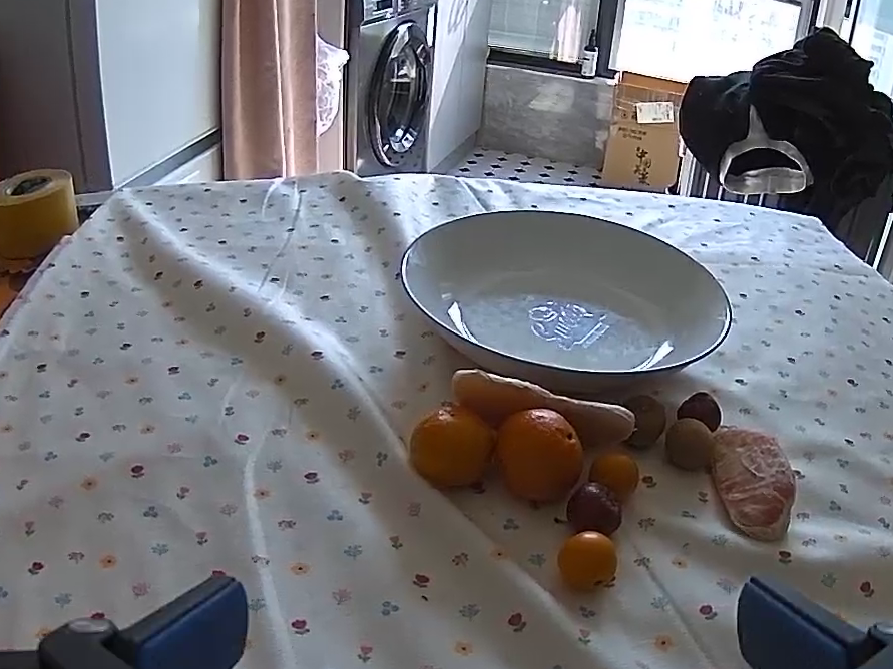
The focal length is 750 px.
<question>To slide the dark wrinkled fruit at 590,512 toward the centre of the photo, which side of it should you push on, right or left?</question>
<answer>right</answer>
<question>Reading the photo right to left like a line of Arabic text, do you come to the floral cloth at 205,390 after or before the photo's centre?</question>
<answer>after</answer>
